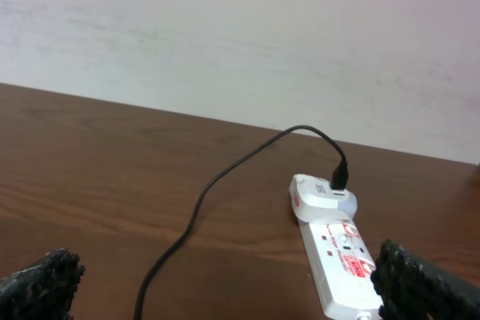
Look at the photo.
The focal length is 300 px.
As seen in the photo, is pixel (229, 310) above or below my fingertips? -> below
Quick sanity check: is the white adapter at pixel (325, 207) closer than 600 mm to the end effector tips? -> yep
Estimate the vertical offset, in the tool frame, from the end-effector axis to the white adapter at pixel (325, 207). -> down by 112 mm
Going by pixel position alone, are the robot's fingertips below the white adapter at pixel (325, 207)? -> yep
